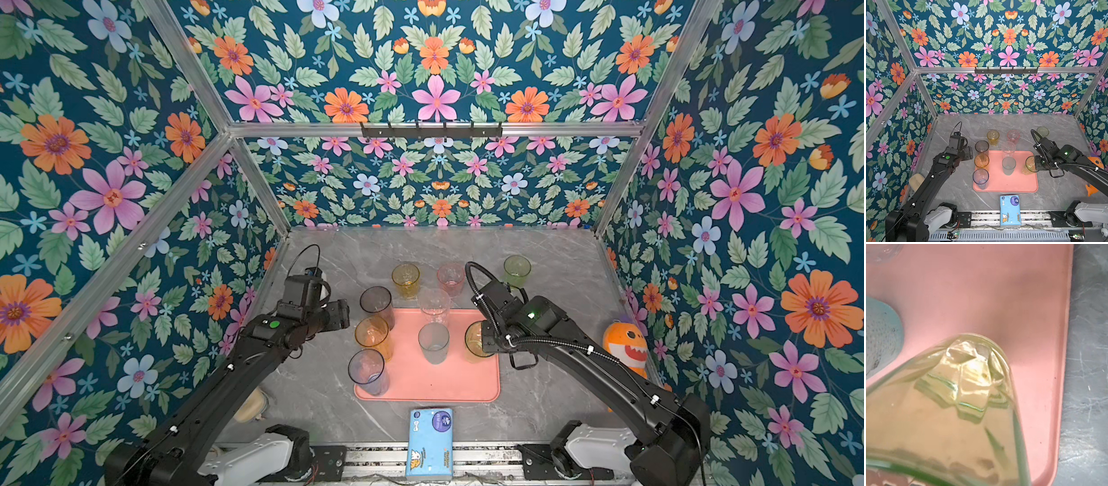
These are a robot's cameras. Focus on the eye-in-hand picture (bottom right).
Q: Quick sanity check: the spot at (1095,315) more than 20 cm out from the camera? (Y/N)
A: Y
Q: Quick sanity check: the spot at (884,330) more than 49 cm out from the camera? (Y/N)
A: N
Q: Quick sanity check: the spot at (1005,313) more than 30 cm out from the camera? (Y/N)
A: N
